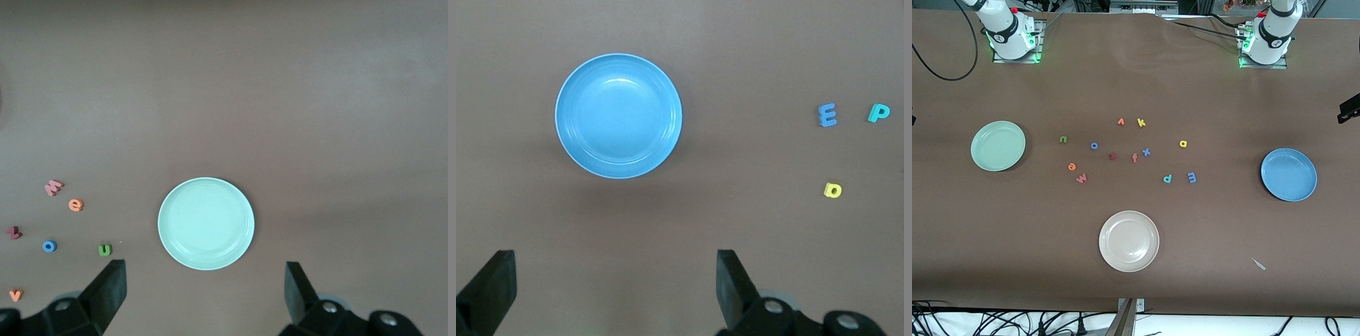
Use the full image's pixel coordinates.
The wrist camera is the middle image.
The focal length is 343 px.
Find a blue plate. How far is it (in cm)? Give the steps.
Position in the image: (617, 128)
Edge pixels: (555, 116), (683, 116)
Span in pixels = 683 - 555 = 128 px
Real span: about 19.8 cm
Distance = focal length * real span / span in pixels = 343 * 19.8 / 128 = 53.1 cm
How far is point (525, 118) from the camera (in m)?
0.554
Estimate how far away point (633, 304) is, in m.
0.615
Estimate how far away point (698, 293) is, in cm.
61.2
